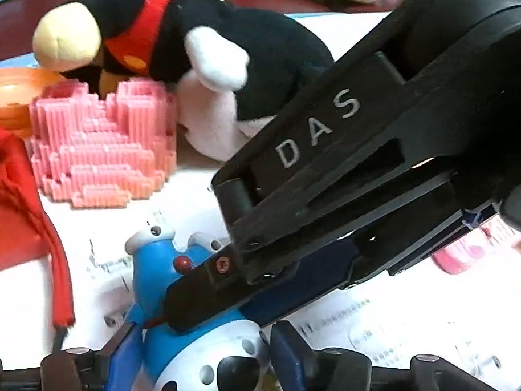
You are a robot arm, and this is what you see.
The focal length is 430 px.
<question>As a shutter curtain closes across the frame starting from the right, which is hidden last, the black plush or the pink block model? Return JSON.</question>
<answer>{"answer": "the pink block model"}</answer>
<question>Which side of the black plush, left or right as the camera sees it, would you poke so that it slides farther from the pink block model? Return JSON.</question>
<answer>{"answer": "left"}</answer>
